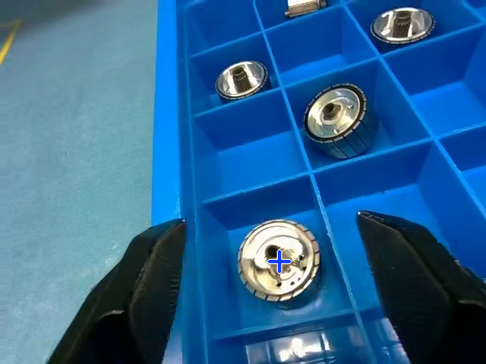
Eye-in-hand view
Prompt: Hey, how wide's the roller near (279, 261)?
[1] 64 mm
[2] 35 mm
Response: [2]

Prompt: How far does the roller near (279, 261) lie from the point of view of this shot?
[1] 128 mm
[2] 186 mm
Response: [1]

